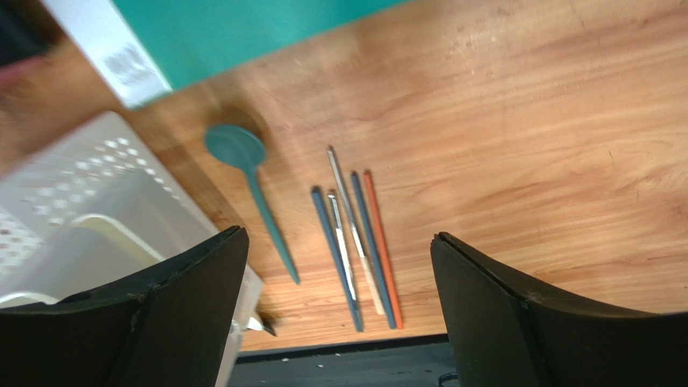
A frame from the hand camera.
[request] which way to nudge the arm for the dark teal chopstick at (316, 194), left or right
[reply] left
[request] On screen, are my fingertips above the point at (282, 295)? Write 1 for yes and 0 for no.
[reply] 1
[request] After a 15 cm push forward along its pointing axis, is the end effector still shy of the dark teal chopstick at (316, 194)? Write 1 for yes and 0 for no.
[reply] 0
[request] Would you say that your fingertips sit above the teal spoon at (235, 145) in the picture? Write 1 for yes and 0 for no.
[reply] 0
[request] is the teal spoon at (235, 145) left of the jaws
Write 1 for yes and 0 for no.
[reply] 1
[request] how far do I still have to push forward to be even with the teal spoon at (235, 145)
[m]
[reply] 0.095
